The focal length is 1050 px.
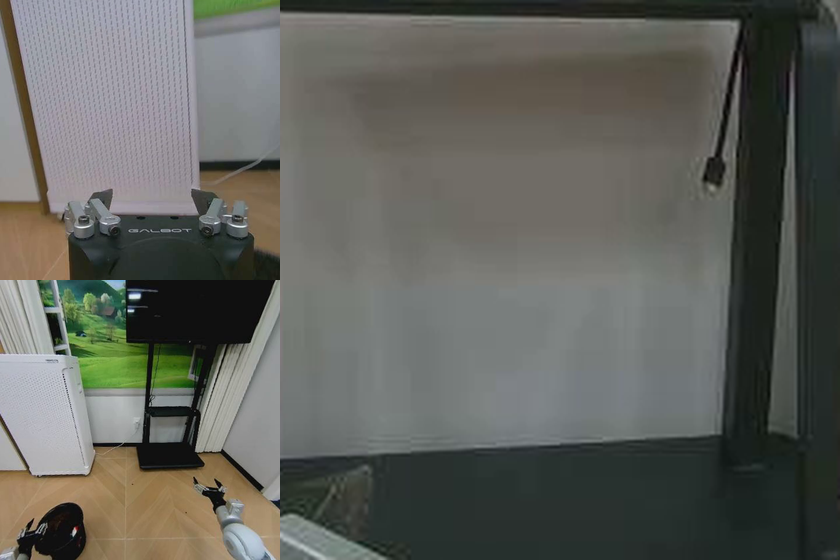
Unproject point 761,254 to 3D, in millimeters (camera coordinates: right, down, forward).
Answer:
(210, -27, 1091)

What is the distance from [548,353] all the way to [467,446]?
145mm

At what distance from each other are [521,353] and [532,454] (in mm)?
116

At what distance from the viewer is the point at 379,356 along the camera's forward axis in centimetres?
118.7

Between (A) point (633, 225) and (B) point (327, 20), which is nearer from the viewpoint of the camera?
(B) point (327, 20)

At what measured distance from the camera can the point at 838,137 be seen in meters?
0.93

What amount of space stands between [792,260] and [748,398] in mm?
158

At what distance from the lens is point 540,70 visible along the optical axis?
1125 mm

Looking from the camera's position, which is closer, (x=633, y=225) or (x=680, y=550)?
(x=680, y=550)

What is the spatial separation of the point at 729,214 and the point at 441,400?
0.40 metres

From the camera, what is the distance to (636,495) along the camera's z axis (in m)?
1.10

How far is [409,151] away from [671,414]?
0.44m

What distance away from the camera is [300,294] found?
3.797ft

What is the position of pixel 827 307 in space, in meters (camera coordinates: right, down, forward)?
(0.241, 0.025, 0.940)

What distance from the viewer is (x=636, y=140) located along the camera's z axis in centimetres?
116.1

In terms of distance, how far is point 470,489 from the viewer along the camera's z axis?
1108mm

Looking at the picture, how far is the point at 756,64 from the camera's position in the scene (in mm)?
1048

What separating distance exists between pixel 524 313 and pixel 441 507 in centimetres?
24.6

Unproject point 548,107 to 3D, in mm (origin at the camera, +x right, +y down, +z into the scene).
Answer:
(-13, -188, 1138)

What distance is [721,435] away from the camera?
123.6cm
